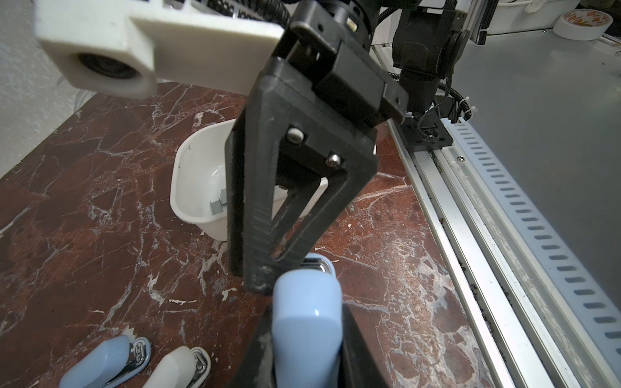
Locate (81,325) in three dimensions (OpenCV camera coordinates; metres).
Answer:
(-0.244, 0.132, 0.232)

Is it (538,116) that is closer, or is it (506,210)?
(506,210)

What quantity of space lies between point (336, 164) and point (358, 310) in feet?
0.563

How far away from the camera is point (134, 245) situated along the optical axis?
0.286m

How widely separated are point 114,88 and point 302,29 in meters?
0.084

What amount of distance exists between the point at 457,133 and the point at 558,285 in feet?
0.751

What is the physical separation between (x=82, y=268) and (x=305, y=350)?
1.153 feet

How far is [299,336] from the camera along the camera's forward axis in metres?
0.068

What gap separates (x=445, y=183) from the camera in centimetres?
31.3

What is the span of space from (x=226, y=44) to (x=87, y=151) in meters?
0.513

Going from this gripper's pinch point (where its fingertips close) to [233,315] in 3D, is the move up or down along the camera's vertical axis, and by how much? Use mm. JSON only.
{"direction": "down", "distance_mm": 67}

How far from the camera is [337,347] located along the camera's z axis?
0.232 feet

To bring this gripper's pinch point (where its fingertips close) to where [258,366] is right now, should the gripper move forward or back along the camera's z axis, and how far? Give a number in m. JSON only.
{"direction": "back", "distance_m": 0.030}

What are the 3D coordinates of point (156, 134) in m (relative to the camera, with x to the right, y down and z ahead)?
(-0.310, -0.111, 0.440)

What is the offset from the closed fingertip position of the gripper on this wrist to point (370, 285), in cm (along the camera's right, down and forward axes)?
(6.6, 4.1, 13.8)

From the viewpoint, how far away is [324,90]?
92mm

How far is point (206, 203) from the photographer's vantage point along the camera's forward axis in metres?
0.307

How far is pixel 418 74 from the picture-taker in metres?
0.323

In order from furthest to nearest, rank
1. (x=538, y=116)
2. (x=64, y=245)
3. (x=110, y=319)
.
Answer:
(x=538, y=116) > (x=64, y=245) > (x=110, y=319)

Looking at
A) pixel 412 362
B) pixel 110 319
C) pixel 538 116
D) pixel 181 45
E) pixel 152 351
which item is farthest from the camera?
pixel 538 116

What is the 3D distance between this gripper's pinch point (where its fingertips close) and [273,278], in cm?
2.2

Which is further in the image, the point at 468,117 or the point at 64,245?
the point at 468,117

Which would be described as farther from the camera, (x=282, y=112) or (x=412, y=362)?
(x=412, y=362)

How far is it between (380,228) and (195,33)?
9.77 inches

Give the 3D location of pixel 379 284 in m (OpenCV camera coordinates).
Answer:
(0.074, 0.091, 0.231)

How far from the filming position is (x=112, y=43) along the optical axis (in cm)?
7.7

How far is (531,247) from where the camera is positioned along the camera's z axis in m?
0.239
